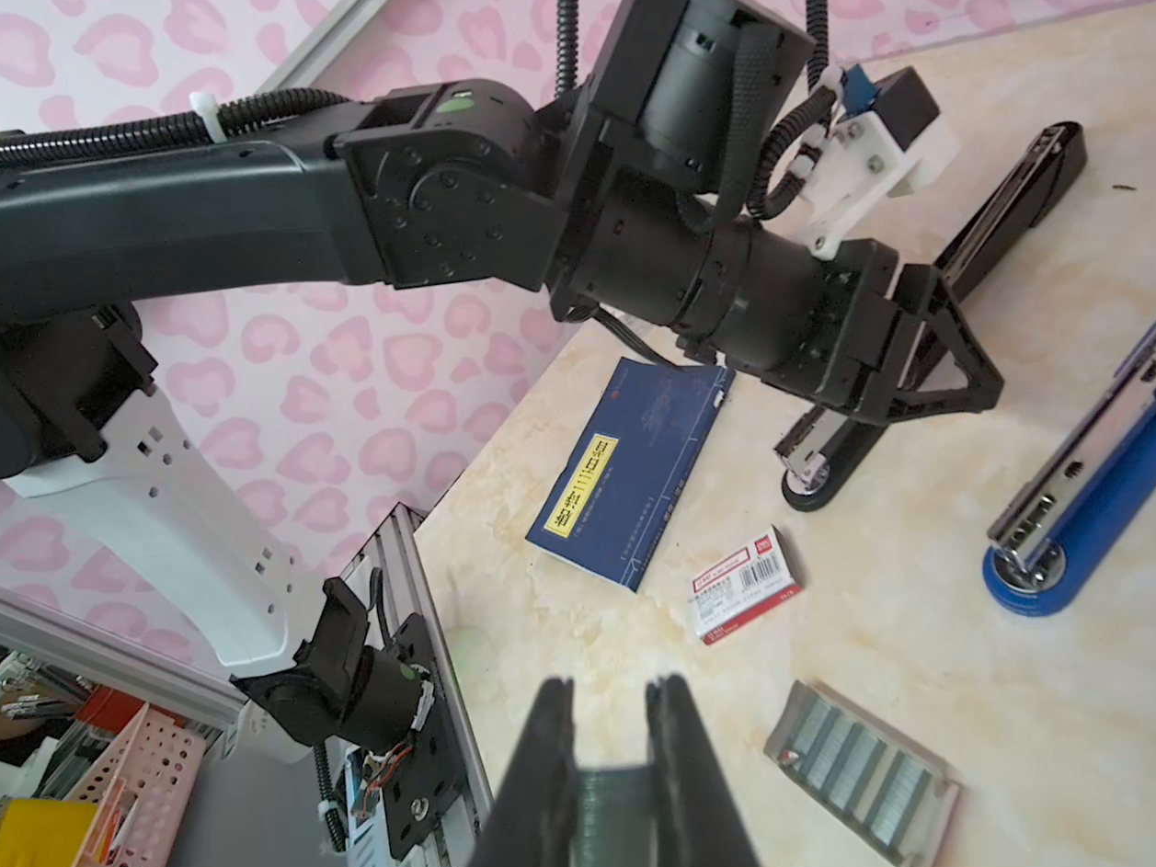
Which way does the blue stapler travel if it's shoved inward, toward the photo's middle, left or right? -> left
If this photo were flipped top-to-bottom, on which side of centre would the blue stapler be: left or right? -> right
